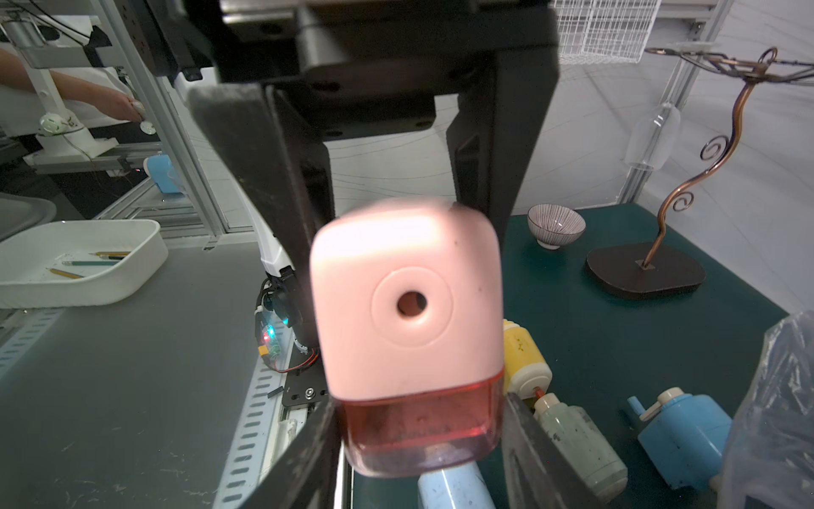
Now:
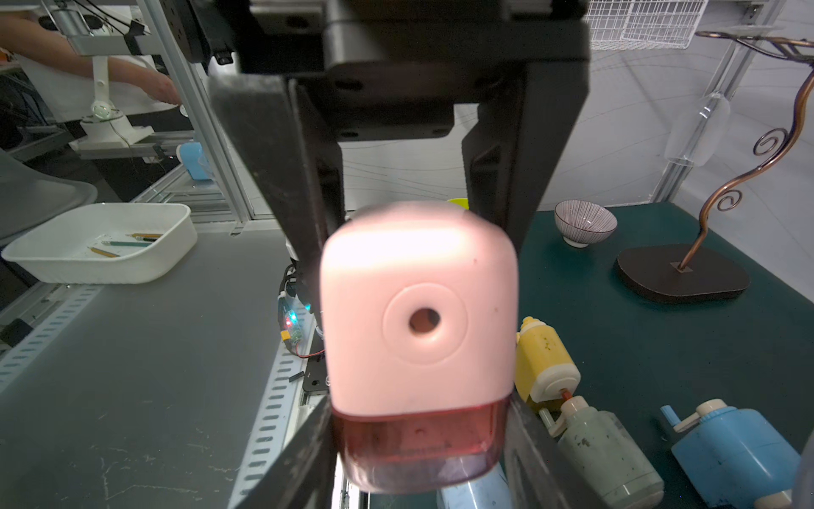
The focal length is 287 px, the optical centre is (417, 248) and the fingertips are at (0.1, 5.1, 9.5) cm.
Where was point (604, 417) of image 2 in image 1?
[574, 411]
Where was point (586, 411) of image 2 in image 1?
[558, 407]
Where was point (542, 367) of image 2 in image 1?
[515, 367]
